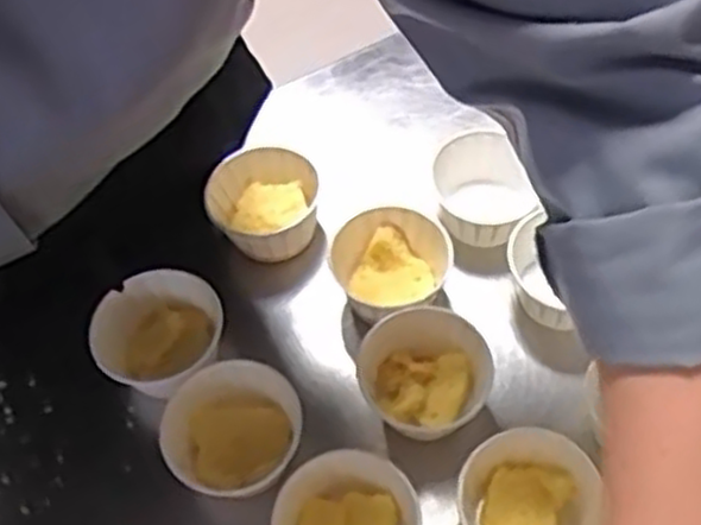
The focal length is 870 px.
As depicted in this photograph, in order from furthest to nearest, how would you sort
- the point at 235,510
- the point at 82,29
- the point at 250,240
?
the point at 250,240
the point at 235,510
the point at 82,29

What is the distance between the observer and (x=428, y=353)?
468 millimetres

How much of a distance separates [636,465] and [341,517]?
0.600ft

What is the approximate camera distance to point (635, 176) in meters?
0.278

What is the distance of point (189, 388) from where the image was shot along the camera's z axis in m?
0.444

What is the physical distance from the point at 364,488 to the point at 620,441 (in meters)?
0.173

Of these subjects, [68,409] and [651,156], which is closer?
[651,156]

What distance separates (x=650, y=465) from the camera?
0.919ft

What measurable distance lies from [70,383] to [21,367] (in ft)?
0.103

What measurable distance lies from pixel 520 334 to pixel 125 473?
225 millimetres

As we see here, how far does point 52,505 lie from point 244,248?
0.167 meters

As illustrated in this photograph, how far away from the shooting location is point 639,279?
11.02 inches

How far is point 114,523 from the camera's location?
44.6 centimetres

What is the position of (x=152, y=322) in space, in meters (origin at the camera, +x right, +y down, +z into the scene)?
(-0.109, 0.033, 0.485)

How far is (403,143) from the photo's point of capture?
0.572 meters

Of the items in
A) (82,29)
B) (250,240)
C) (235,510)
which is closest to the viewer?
(82,29)

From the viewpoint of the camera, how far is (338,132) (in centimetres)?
59.3

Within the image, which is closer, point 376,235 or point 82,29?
point 82,29

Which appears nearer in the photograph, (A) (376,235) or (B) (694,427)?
(B) (694,427)

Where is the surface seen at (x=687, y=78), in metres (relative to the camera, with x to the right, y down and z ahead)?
(0.107, -0.058, 0.272)

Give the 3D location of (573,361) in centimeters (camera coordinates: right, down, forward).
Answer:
(12.0, 5.3, 46.7)

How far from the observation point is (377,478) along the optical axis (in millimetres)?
418

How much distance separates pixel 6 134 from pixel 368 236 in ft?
0.848
